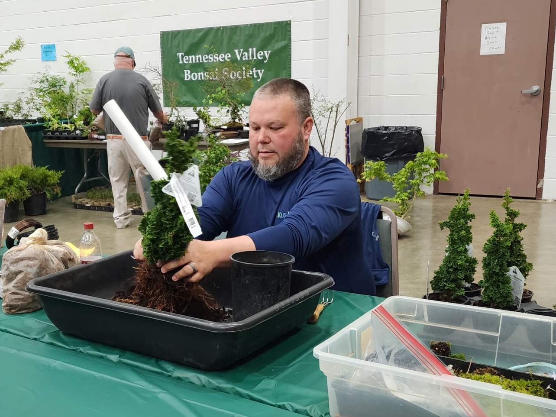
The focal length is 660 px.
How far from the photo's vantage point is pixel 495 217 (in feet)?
7.57

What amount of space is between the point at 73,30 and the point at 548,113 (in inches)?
205

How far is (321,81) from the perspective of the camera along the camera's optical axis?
22.5 ft

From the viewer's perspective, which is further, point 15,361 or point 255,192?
point 255,192

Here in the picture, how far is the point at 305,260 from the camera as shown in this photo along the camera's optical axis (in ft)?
6.53

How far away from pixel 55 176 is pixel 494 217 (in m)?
5.16

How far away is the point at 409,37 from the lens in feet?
21.9

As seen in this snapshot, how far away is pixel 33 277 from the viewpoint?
5.65ft

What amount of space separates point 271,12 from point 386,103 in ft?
4.83

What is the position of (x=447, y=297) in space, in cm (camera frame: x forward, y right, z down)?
(233, 56, 30)

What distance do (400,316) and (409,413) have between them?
0.41 metres

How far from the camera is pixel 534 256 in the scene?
4770 mm

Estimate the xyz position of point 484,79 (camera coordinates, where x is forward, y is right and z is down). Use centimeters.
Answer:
(652, 184, -116)

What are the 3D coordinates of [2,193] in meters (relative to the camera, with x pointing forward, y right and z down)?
(5.94, -2.57, -0.15)

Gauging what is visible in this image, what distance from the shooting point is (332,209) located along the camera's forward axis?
1.92 m

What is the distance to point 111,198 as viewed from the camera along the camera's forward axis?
687 centimetres

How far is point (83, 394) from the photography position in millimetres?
1270

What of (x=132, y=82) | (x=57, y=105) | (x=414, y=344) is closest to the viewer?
(x=414, y=344)

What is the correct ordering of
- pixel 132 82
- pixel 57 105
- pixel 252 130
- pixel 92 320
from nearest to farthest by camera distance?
pixel 92 320, pixel 252 130, pixel 132 82, pixel 57 105

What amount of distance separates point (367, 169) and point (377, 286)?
3.15 m

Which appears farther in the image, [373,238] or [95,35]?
[95,35]

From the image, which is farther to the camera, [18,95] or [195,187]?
[18,95]

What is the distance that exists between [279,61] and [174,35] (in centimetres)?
129
